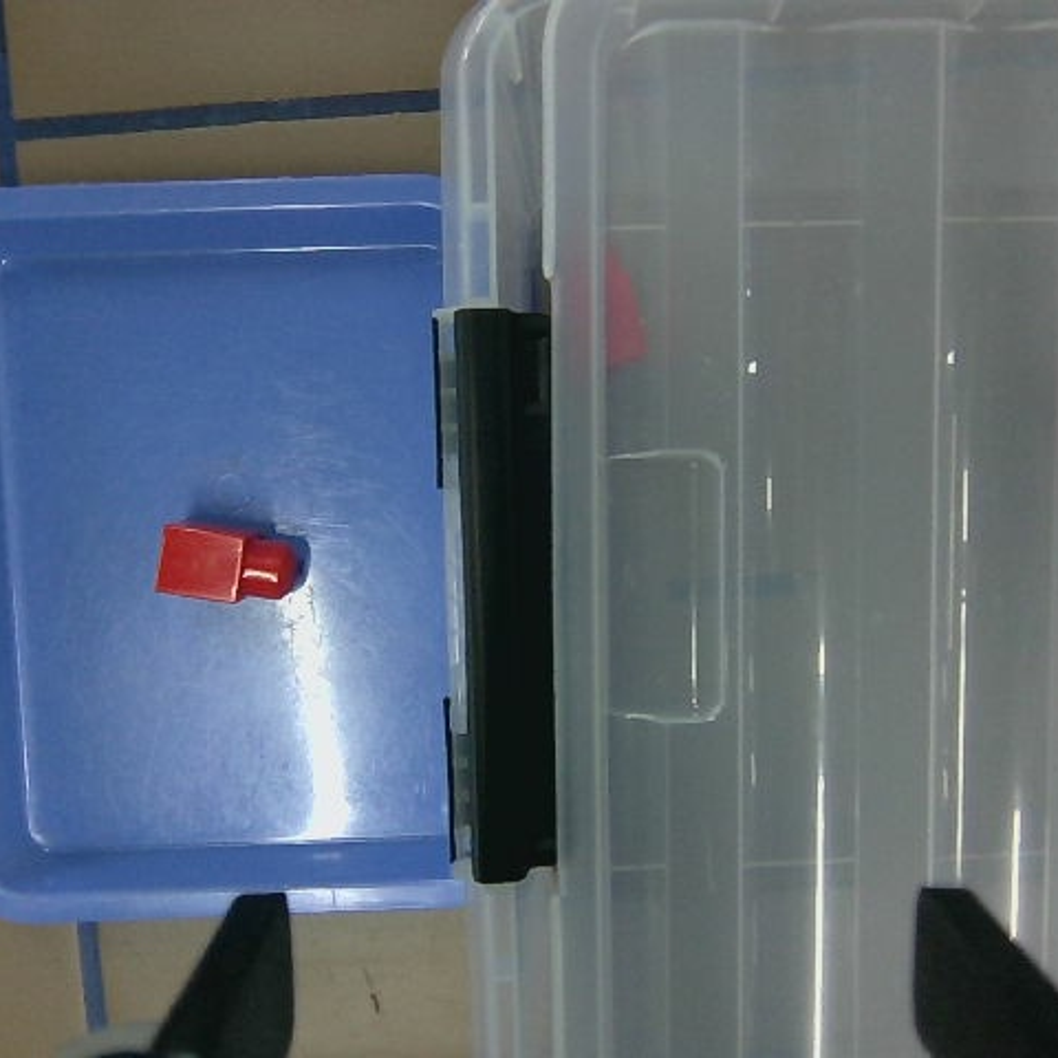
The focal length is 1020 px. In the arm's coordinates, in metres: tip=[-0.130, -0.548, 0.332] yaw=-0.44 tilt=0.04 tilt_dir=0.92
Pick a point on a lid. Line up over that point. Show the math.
Lid: at (150, 358)
Where the gripper would land: (550, 610)
Offset right in the image ≈ -0.186 m
Offset up in the image ≈ 0.121 m
Image right, in the arm's axes = (cos(yaw), sin(yaw)) = (cos(-0.44), sin(-0.44)) = (0.905, -0.426)
Image up, in the arm's axes = (-sin(yaw), cos(yaw)) = (0.426, 0.905)
Move = offset right · image right + offset up · image up = -0.186 · (0.905, -0.426) + 0.121 · (0.426, 0.905) = (-0.117, 0.189) m
New position = tip + move = (-0.130, -0.548) + (-0.117, 0.189) = (-0.247, -0.359) m
Distance to move = √((-0.117)² + 0.189²) = 0.222 m
Already lined up (within 0.02 m)? 0.222 ≥ 0.02, so no
